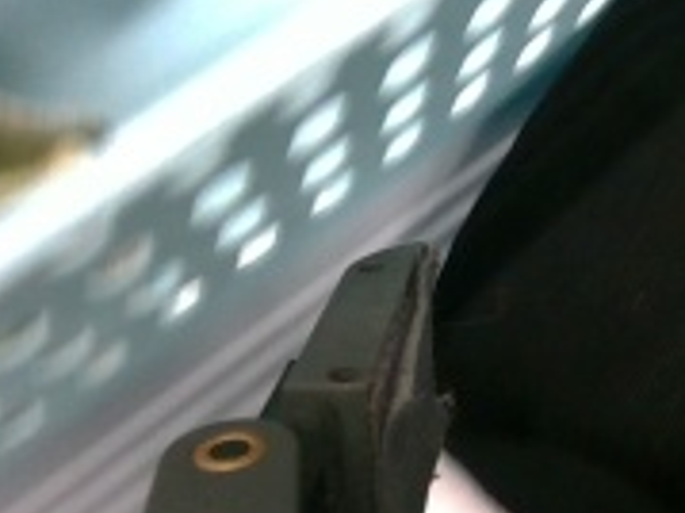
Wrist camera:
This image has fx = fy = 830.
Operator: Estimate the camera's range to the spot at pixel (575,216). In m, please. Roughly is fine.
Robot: 0.16
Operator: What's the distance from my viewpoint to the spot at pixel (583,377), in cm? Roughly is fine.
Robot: 15
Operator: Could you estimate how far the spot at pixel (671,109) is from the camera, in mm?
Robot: 161
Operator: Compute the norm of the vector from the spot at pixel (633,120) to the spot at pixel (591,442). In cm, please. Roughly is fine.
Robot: 6
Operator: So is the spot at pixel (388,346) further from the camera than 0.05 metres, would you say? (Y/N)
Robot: Y
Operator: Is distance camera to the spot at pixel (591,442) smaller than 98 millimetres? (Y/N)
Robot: N
